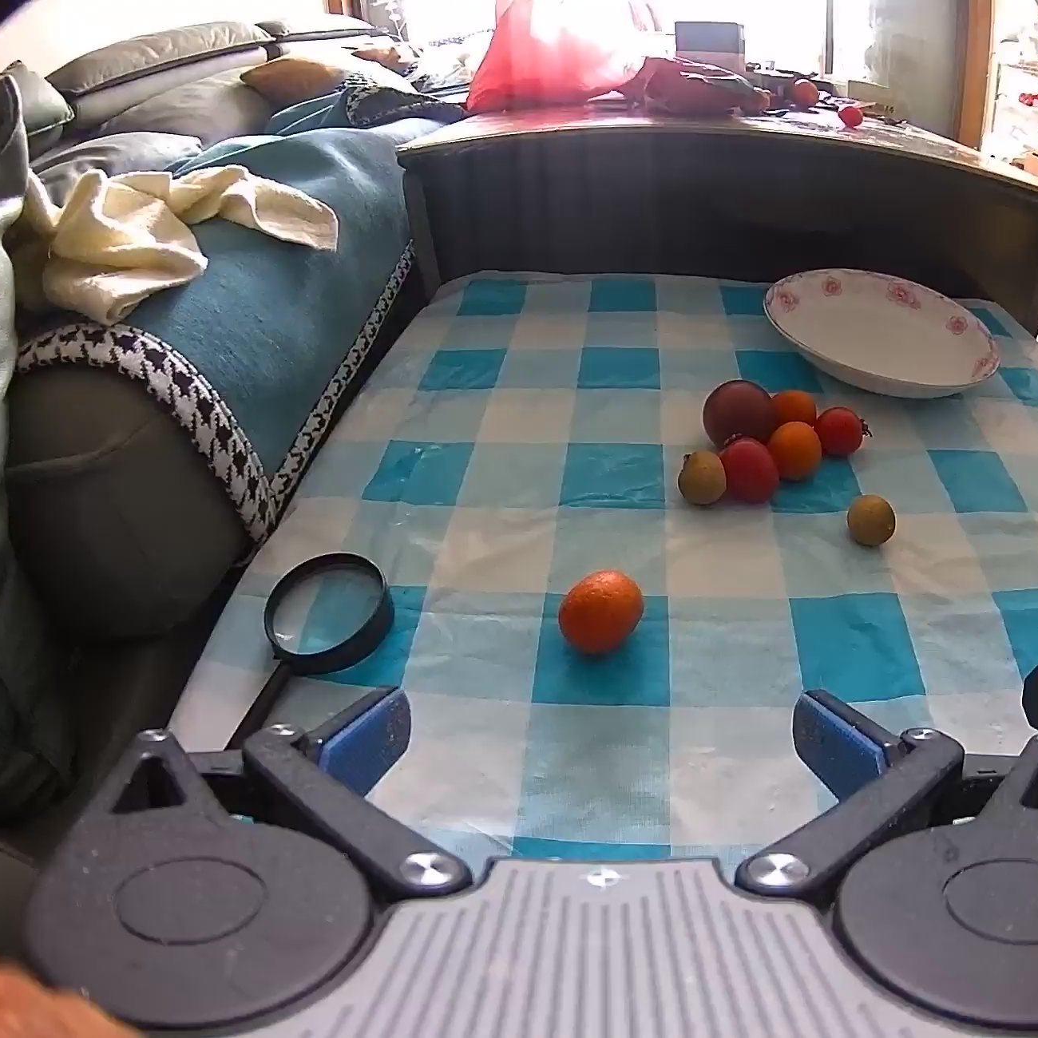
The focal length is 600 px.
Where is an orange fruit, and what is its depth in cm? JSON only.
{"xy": [794, 445], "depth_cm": 30.7}
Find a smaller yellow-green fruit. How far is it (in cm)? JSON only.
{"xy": [700, 481], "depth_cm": 29.7}
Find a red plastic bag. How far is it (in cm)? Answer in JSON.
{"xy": [554, 52], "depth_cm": 57.0}
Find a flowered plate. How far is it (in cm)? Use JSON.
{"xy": [882, 333], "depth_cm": 40.9}
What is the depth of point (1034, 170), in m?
1.210
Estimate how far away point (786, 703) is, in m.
0.228
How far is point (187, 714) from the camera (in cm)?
21.9
